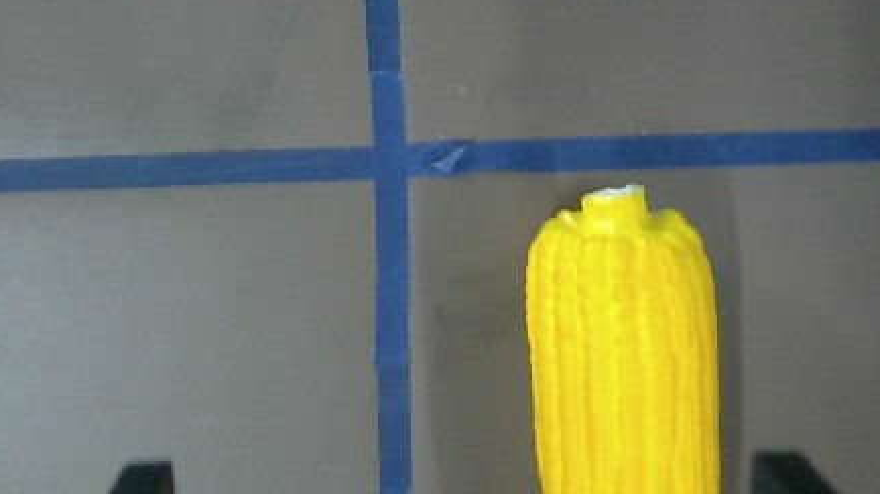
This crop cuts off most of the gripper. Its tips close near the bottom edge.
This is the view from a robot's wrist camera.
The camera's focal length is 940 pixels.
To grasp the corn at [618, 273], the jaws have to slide right.
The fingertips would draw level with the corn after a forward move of 8.4 cm.
